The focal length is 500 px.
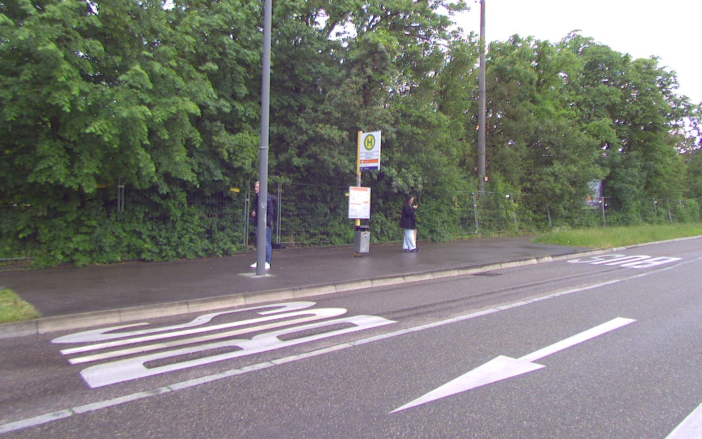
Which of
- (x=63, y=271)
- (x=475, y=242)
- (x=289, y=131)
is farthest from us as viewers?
(x=475, y=242)

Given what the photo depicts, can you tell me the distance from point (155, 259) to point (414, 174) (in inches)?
406

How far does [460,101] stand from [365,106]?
24.8 ft

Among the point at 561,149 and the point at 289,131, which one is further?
the point at 561,149

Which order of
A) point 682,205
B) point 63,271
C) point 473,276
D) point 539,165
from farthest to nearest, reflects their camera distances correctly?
point 682,205, point 539,165, point 473,276, point 63,271

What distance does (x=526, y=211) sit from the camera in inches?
1048

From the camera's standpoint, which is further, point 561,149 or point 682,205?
point 682,205

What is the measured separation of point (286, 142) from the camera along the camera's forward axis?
17.7 m

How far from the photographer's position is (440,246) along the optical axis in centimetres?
1666

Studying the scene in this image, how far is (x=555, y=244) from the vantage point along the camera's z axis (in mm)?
18458

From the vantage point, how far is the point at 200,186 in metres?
13.0

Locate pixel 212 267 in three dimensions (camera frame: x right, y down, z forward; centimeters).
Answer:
(-306, 102, 1089)

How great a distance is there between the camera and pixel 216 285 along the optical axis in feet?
28.2

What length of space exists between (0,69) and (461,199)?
651 inches

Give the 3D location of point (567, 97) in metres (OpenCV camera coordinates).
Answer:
(13.72, -7.46, 31.80)

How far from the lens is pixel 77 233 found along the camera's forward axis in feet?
35.3

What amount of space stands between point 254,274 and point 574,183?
2546 centimetres

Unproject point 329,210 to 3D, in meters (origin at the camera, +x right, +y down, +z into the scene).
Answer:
(-0.72, -0.28, 16.44)

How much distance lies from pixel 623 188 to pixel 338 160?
26238mm

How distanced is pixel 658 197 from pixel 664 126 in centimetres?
792

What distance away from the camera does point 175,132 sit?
11300mm

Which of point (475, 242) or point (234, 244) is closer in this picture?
point (234, 244)

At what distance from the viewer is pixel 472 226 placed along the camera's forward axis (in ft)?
72.3
